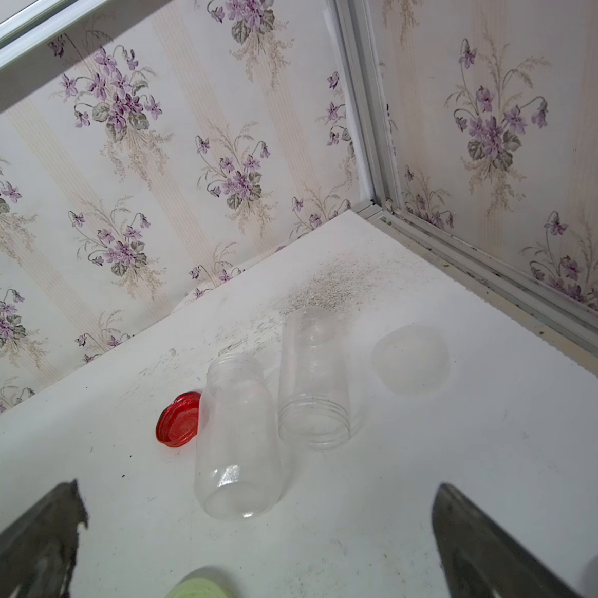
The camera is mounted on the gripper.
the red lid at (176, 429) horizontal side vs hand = Left
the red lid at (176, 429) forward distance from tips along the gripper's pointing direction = 0.237 meters
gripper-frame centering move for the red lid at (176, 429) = Left by 0.093 meters, down by 0.211 meters
